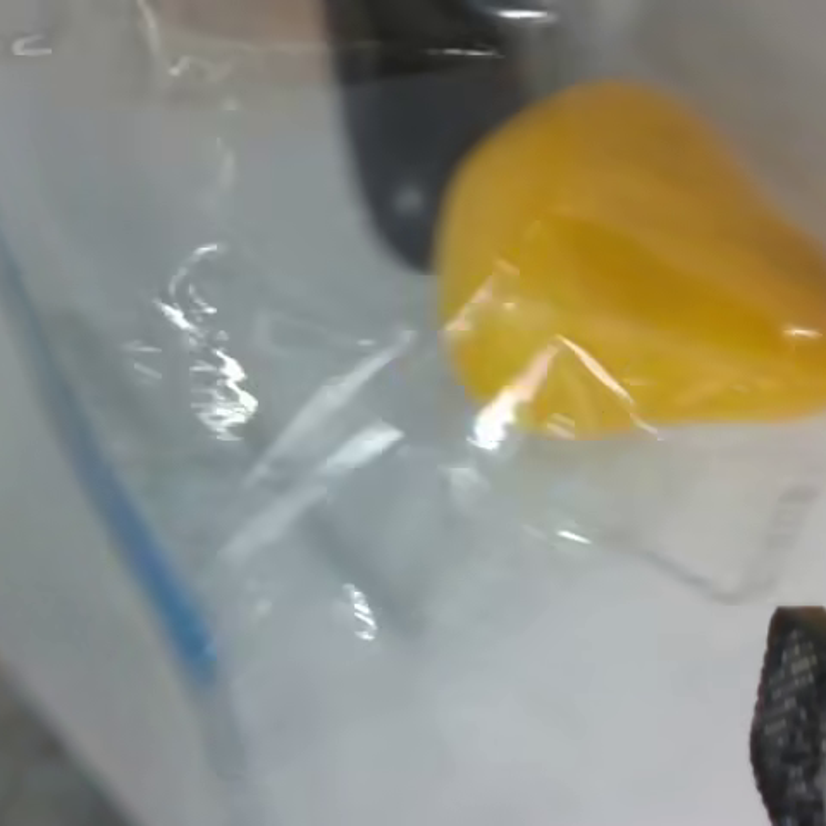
How far are the fingers' ends from the blue strip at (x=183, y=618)?
about 24.8 cm
